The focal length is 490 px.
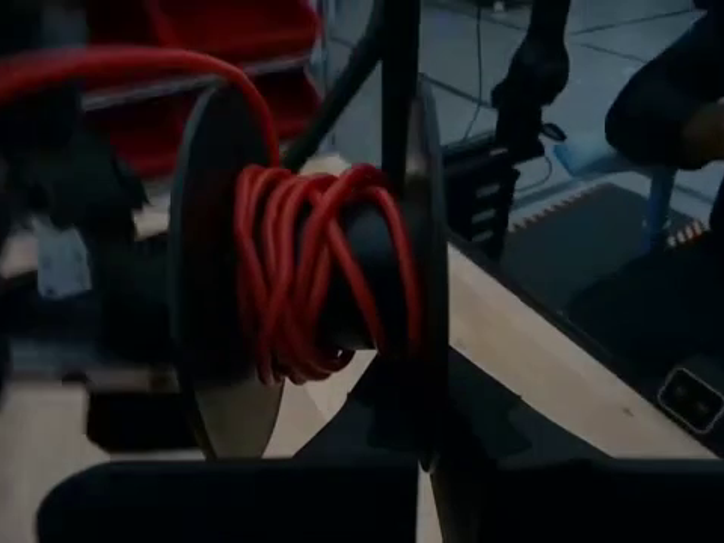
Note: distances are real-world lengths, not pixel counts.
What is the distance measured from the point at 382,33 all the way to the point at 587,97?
3.022 meters

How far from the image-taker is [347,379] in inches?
17.50

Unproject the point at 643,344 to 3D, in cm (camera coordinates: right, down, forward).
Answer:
(27.7, 7.2, 46.7)

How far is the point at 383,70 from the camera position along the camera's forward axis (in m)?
0.577

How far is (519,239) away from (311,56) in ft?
3.573

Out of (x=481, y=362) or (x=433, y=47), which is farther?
(x=433, y=47)

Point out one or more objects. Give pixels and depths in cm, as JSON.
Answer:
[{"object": "spool", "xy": [302, 272], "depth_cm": 9.9}]

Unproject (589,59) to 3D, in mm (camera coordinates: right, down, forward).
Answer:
(1740, -1624, 3669)

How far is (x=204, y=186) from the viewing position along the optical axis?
0.099 meters

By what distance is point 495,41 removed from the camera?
160.59 inches

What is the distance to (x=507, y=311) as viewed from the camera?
50.6cm

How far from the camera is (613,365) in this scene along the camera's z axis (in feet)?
1.437

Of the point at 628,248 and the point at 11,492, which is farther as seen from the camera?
the point at 628,248

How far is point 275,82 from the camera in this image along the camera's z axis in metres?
2.012

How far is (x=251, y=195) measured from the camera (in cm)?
10.5

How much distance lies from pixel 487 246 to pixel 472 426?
30.72 inches

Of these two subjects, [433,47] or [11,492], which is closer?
[11,492]
